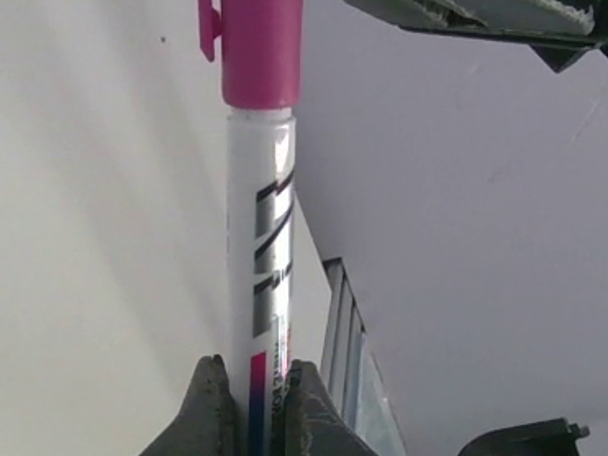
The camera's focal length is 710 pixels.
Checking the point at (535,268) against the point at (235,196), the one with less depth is the point at (235,196).
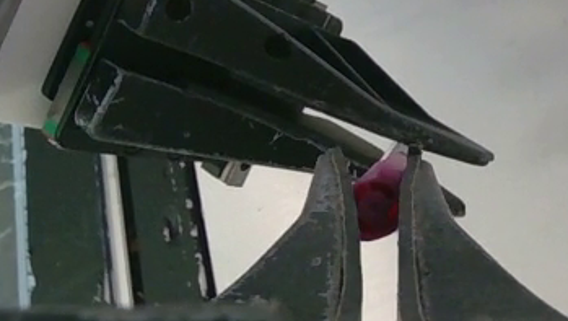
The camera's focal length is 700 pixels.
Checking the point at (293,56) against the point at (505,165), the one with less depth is the point at (293,56).
